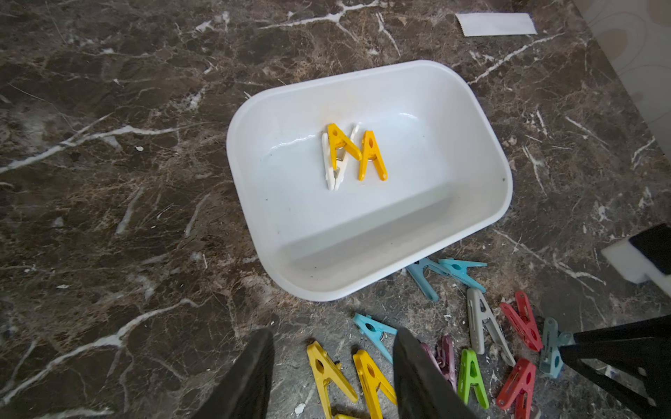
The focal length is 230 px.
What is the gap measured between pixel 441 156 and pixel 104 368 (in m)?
0.370

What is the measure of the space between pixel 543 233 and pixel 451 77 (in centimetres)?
22.4

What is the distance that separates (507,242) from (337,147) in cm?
23.5

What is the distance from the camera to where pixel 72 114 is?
21.4 centimetres

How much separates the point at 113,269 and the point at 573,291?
1.623 feet

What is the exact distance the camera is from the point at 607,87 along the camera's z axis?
1.328ft

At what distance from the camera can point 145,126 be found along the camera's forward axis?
0.740 ft

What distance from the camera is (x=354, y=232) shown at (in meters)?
0.243

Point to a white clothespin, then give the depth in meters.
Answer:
[331, 183], 0.242 meters

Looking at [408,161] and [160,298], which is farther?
[408,161]

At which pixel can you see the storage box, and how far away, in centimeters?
(362, 247), 24.1 centimeters

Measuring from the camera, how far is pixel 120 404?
0.577 feet

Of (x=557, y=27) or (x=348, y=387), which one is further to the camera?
(x=557, y=27)

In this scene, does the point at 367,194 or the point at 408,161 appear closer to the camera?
the point at 367,194

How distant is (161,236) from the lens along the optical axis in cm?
20.7

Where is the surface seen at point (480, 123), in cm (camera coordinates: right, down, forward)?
(14.9, -8.1, 23.7)

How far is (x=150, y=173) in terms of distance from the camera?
0.711 ft

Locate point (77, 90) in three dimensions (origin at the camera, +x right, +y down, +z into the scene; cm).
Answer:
(-23.9, -10.4, 21.9)

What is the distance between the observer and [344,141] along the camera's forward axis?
0.793ft
